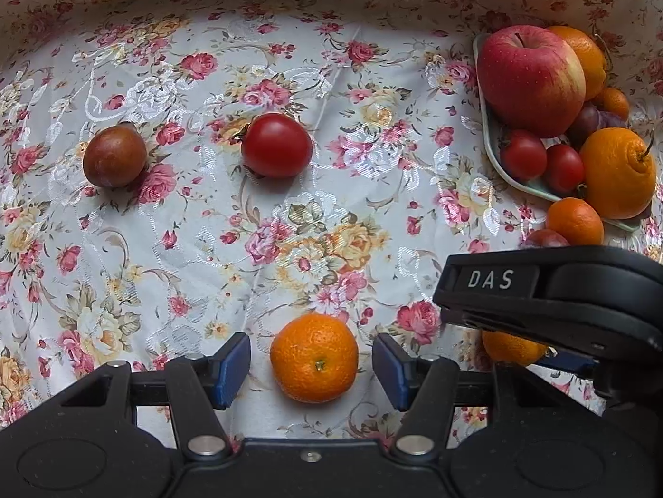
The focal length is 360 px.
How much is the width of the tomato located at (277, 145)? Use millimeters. 36 mm
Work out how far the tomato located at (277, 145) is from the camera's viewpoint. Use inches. 6.4 in
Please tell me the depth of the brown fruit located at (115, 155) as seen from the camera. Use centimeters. 15.0 cm
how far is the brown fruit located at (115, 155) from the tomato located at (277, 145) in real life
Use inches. 3.2 in
